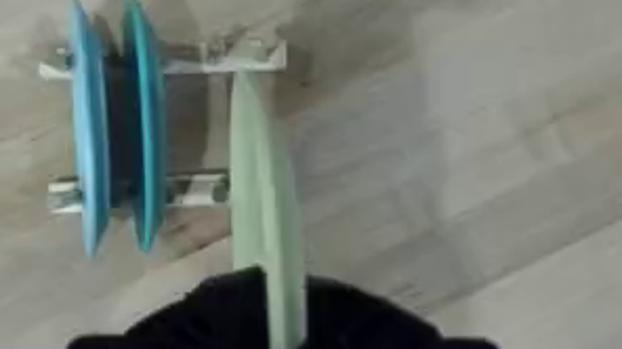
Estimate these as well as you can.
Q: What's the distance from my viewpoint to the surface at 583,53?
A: 0.444m
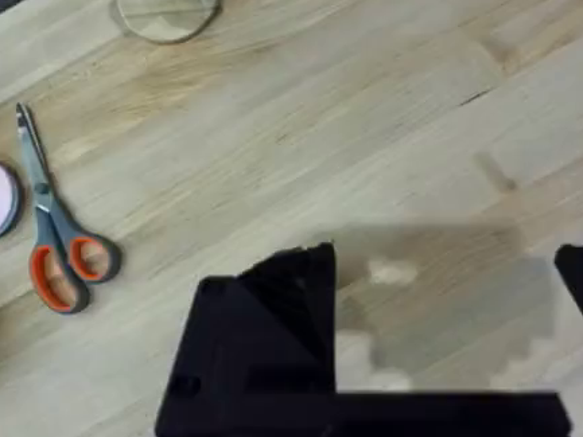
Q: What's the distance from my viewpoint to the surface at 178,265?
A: 0.456m
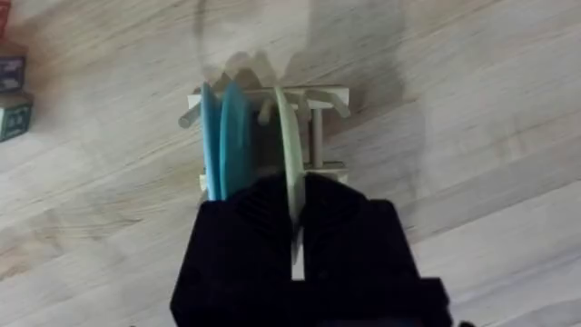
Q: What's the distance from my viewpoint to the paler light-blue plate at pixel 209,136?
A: 0.195m
